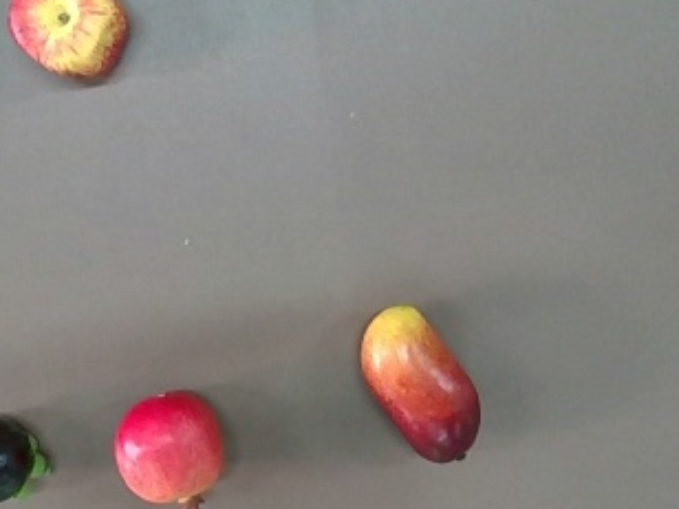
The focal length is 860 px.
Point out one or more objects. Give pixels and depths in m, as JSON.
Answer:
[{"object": "apple", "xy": [69, 20], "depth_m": 0.525}]

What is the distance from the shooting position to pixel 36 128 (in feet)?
1.937

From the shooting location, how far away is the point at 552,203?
636mm

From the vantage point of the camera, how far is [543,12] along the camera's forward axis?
614mm

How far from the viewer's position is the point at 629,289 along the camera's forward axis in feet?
2.142

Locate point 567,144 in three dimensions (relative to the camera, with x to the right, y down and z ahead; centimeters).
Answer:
(16.0, -7.7, 63.0)

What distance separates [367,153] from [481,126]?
3.26 inches

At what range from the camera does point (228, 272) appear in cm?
62.1

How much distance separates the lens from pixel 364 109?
61.2 centimetres

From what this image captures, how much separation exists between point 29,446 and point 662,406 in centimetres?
48.1

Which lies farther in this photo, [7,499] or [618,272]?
[618,272]

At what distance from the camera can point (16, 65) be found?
58.2 centimetres

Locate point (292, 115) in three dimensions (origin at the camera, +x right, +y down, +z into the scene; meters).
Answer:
(-0.035, -0.096, 0.608)

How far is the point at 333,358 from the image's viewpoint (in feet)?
2.098

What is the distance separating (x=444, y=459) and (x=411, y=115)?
24.6cm

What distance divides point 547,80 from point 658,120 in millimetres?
85

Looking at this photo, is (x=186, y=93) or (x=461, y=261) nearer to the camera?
(x=186, y=93)
